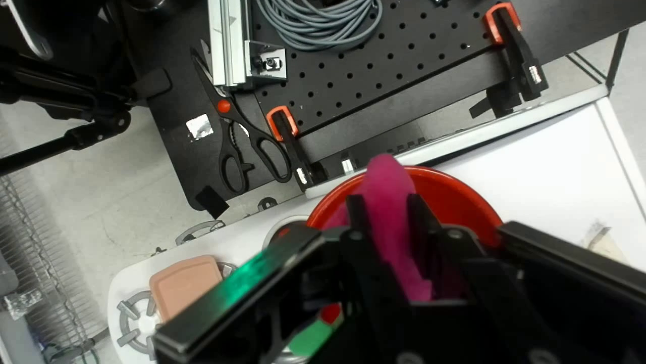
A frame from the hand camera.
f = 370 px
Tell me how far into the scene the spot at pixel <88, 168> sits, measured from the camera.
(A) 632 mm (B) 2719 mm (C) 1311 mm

C

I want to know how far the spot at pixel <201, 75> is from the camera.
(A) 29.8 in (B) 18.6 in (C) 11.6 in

B

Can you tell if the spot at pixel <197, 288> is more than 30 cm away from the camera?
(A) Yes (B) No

A

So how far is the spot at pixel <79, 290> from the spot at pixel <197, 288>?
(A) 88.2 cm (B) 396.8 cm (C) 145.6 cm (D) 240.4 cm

A

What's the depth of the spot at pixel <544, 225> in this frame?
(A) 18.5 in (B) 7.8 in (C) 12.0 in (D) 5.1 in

C

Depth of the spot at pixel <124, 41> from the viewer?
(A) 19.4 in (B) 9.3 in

A

